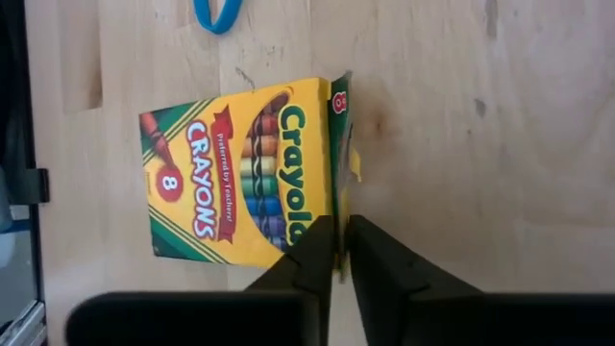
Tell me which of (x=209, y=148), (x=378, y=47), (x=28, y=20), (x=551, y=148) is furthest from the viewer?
(x=28, y=20)

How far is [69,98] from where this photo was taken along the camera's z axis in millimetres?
206

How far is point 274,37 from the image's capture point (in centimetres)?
12.7

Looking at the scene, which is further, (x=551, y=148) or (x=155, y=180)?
(x=155, y=180)

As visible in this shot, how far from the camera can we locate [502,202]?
9.2 cm

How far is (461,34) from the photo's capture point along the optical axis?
0.311 ft

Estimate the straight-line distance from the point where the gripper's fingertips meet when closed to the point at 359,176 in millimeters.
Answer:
19

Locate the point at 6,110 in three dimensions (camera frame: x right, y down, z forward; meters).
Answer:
(-0.224, -0.047, 0.227)

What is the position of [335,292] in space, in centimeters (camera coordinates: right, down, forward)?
(1.0, 4.6, 11.9)

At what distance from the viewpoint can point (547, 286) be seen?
0.087 m

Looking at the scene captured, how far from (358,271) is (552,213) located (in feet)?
0.186

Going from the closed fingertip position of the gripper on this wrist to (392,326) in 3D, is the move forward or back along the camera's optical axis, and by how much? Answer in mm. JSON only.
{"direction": "back", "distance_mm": 45}

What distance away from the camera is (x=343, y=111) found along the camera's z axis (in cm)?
10.4

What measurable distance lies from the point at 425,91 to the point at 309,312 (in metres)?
0.086

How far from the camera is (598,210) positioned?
82 mm

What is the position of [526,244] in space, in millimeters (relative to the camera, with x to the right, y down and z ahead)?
(63, 21, 89)

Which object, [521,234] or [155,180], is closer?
[521,234]

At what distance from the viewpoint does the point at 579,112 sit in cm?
8.2

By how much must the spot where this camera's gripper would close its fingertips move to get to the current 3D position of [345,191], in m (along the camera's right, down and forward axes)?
(0.002, -0.012, -0.001)

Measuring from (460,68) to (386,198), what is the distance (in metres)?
0.047

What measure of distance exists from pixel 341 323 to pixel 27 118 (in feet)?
0.884

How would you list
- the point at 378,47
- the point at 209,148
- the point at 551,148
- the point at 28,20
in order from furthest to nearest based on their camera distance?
the point at 28,20 > the point at 209,148 > the point at 378,47 > the point at 551,148

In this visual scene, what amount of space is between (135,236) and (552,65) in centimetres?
20.3

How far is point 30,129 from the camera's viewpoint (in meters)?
0.231

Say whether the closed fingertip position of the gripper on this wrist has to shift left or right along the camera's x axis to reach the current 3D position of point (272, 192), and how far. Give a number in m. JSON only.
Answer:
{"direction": "left", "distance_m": 0.024}

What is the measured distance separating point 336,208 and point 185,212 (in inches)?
2.85

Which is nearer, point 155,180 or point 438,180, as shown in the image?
point 438,180
